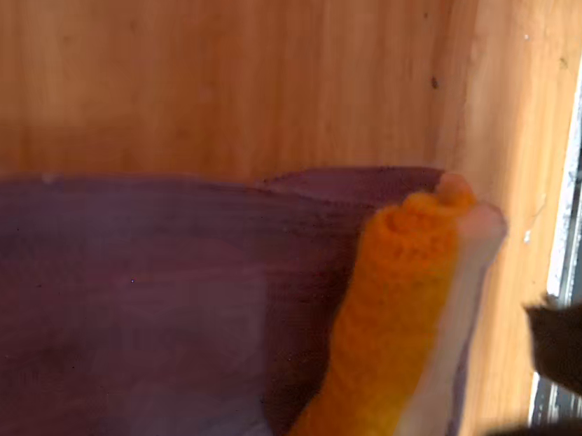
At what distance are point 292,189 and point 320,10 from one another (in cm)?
3.2

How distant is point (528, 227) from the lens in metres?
0.140

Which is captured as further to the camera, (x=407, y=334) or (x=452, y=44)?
(x=452, y=44)

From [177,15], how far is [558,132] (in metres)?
0.123

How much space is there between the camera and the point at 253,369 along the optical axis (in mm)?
87

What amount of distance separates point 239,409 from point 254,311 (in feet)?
0.055

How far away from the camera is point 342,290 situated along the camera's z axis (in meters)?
0.094

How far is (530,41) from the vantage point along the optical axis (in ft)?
0.415

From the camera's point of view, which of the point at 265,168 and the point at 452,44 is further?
the point at 452,44

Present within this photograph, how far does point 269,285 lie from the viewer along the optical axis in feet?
0.284

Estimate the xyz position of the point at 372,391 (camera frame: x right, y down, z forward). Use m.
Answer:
(0.014, 0.027, 0.077)

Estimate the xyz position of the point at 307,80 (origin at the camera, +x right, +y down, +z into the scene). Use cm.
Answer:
(0.4, -2.4, 9.0)

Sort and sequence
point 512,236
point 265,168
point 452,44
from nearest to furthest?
point 265,168, point 452,44, point 512,236

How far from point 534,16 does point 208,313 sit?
0.381 ft

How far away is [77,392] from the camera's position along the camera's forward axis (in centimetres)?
7.2

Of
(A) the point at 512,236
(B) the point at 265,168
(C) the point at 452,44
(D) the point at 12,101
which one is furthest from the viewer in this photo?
(A) the point at 512,236

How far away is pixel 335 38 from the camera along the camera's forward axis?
92 millimetres

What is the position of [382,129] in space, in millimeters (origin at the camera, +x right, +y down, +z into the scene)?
(21, -18, 101)

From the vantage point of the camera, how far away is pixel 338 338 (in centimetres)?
8.3

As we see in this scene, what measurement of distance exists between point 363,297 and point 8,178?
53 mm

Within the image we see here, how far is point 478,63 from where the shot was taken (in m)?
0.116

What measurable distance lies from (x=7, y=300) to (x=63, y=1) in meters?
0.037

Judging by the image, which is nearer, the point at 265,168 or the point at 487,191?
the point at 265,168
